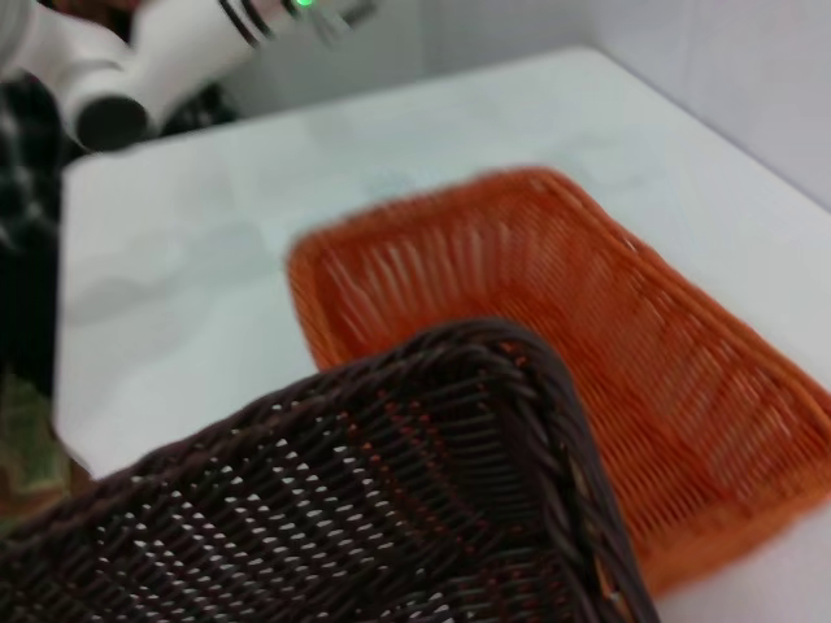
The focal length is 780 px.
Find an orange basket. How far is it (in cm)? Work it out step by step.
Position in the image: (710, 427)
Edges: (360, 215), (798, 513)
Size in pixels = sqrt((798 - 360)**2 + (513 - 215)**2) = 530 px
Actual size ~ 33.2 cm
Depth = focal length * actual size / size in pixels = 780 * 33.2 / 530 = 48.9 cm
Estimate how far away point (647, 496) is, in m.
0.453
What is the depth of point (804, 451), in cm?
40.7
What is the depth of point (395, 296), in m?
0.575
